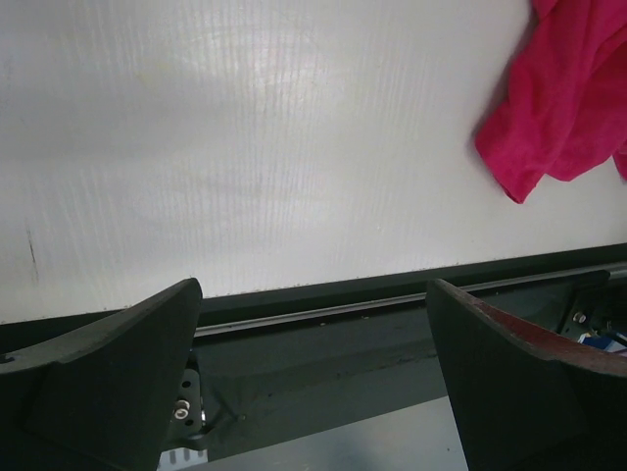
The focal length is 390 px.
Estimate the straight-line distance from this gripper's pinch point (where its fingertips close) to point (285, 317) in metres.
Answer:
0.155

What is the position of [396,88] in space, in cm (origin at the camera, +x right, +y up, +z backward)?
(5.2, 9.9, -24.8)

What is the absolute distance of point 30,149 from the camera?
0.621ft

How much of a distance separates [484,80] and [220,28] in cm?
18.4

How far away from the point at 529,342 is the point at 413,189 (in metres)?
0.217

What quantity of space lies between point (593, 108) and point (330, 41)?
22.3 cm

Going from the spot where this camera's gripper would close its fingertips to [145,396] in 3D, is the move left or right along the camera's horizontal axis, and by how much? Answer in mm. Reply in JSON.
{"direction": "left", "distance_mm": 44}

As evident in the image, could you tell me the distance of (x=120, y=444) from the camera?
0.293 feet

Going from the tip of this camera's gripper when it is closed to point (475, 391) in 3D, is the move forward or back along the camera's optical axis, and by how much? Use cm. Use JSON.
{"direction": "back", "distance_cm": 4.7}

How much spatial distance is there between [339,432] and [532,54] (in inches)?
14.23

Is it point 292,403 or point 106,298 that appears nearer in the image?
point 106,298

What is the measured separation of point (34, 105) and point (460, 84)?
0.253 m

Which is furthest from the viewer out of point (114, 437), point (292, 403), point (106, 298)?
point (292, 403)

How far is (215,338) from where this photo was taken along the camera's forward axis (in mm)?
280

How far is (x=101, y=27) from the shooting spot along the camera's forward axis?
0.179 meters

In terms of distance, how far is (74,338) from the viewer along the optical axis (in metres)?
0.087

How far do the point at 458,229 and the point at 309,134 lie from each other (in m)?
0.161

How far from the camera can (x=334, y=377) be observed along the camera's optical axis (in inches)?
13.41

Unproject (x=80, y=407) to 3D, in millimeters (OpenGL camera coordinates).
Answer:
(-46, -32, -74)

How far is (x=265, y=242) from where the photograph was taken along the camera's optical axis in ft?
0.858

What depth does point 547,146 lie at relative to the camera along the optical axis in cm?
29.0

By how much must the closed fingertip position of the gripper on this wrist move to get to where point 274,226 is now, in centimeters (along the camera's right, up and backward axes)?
(-2.6, 2.8, -10.9)

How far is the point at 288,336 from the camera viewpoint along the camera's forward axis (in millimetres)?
303

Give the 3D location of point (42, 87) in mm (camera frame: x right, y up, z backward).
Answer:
(-130, 73, -180)

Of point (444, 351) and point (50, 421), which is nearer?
point (50, 421)

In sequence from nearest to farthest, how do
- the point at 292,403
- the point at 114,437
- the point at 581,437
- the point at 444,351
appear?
the point at 581,437 → the point at 114,437 → the point at 444,351 → the point at 292,403
